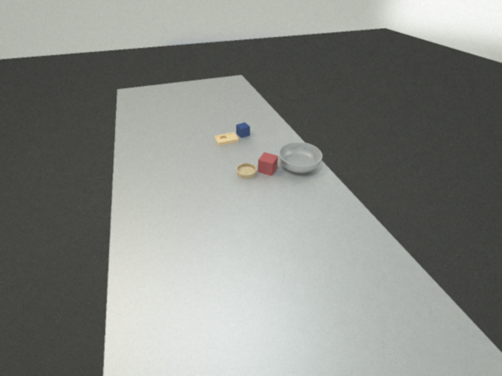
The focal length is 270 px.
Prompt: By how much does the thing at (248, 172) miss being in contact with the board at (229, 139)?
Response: 15cm

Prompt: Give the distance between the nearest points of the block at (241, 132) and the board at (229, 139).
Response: 1cm

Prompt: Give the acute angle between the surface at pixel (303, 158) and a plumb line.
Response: 89°

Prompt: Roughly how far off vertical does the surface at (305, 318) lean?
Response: 90°

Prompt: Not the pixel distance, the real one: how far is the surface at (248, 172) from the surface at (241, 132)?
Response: 21cm

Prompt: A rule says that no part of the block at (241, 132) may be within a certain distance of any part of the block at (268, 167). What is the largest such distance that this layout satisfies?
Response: 17cm

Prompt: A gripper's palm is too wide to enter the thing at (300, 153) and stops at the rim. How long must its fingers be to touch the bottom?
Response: 3cm

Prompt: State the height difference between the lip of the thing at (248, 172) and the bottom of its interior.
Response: 1cm

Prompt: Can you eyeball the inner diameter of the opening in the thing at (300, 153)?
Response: 12cm

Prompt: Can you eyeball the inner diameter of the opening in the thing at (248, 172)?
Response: 5cm

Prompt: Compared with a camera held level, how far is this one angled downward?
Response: 41°

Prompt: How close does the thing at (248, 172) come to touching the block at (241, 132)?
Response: 17cm

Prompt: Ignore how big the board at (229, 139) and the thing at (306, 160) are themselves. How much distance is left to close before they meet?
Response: 17cm

